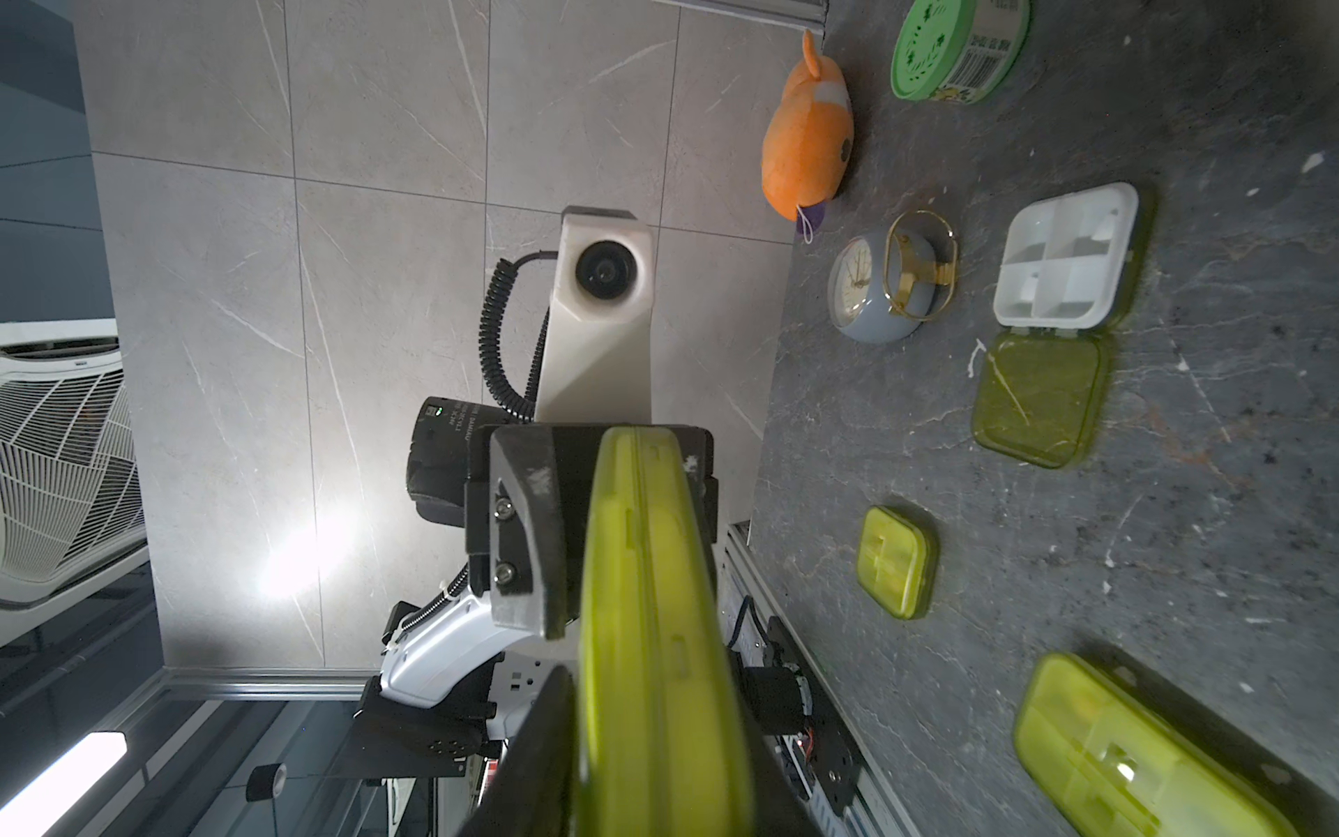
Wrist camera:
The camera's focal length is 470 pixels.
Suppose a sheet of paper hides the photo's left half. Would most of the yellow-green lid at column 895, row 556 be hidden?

No.

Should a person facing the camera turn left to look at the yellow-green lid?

Yes.

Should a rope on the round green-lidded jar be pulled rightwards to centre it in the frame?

No.

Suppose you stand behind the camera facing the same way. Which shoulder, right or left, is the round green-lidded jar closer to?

Right.

